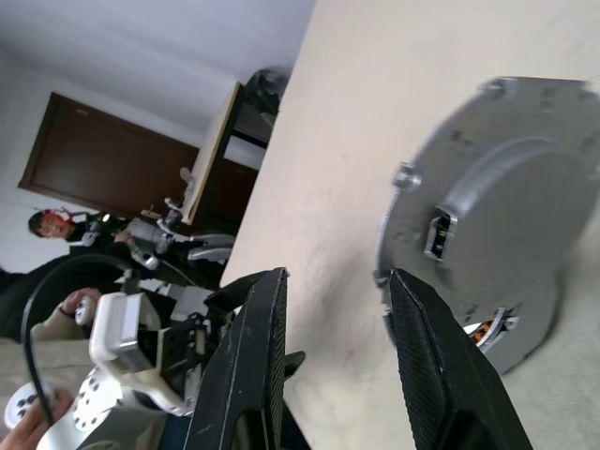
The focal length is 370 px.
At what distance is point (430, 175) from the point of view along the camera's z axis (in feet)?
0.297

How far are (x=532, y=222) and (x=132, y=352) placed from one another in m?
0.205

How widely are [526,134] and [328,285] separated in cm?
25.4

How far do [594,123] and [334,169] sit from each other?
0.314 metres

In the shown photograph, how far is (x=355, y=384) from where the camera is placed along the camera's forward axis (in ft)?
0.821

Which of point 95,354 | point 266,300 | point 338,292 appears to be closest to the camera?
point 266,300

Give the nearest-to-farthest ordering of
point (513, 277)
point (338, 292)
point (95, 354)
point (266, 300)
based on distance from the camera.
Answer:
1. point (266, 300)
2. point (513, 277)
3. point (95, 354)
4. point (338, 292)

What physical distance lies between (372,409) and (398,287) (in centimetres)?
17.1

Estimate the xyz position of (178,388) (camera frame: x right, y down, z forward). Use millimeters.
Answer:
(-76, 109, 244)

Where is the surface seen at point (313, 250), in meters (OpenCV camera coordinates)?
(0.021, 0.027, 0.385)

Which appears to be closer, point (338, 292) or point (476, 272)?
point (476, 272)

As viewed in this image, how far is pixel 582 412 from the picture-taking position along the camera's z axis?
131 mm

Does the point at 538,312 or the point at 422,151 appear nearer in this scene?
the point at 422,151

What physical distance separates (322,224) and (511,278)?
10.68 inches

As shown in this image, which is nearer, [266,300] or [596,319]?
[266,300]

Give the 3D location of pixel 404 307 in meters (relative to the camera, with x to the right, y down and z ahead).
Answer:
(0.026, 0.019, 0.086)

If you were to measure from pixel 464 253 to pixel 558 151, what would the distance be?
0.115 ft

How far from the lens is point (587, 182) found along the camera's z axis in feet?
0.335

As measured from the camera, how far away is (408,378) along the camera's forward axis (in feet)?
0.259

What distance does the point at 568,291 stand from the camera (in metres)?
0.146

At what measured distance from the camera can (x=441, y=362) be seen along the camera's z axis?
0.066 m

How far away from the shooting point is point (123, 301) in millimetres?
223

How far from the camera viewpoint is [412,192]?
0.091 m
